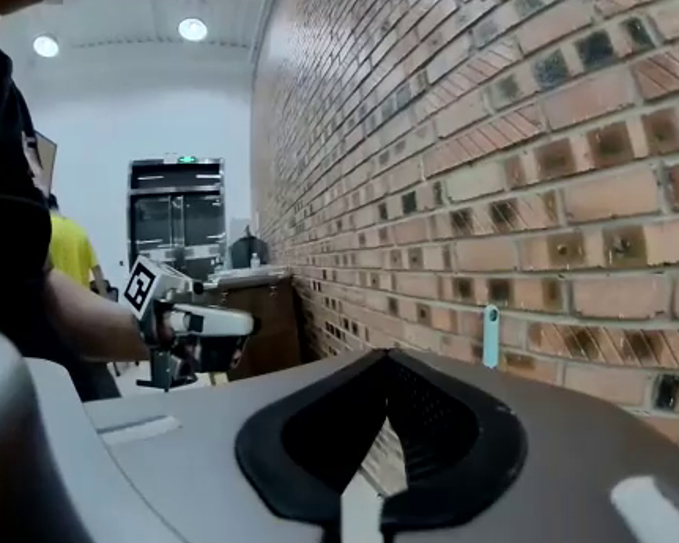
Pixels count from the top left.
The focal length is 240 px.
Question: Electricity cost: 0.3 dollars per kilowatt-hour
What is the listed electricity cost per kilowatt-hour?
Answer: The listed electricity cost is 0.3 dollars per kilowatt-hour.

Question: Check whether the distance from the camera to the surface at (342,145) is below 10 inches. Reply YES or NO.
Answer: NO

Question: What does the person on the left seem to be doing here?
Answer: Operating a hand-held gripper device

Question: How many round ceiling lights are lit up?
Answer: Two

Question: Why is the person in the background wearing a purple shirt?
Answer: The shirt on the person in the background is actually yellow, not purple.

